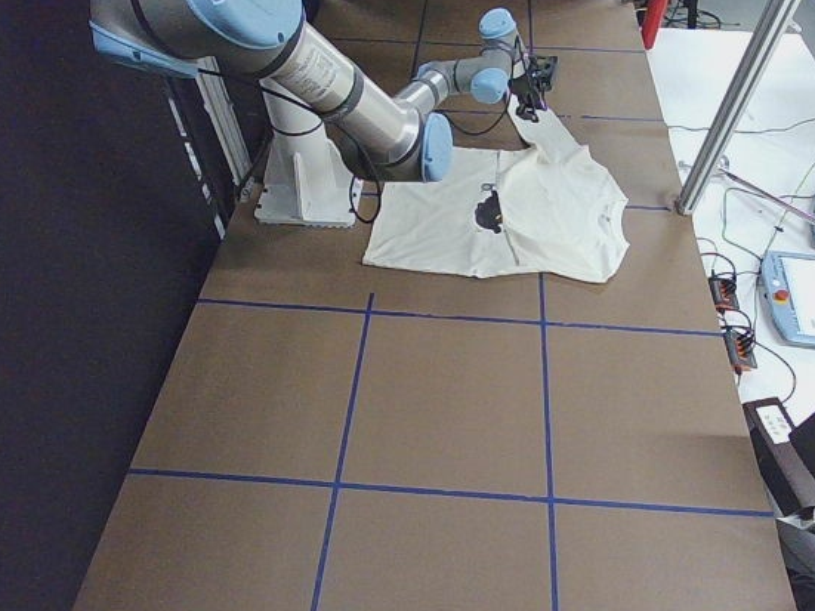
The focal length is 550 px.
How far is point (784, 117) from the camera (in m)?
1.87
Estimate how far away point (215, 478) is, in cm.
102.9
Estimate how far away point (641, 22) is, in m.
2.06
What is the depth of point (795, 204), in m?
1.58
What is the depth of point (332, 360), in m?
1.18
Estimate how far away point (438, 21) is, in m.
2.05
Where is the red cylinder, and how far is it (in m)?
(651, 24), 2.032 m
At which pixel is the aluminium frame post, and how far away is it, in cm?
(774, 31), 104.4 cm
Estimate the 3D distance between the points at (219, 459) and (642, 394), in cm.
85.7
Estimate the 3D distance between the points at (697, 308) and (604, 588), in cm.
67.4
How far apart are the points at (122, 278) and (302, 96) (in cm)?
55.8
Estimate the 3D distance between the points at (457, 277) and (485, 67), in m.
0.47
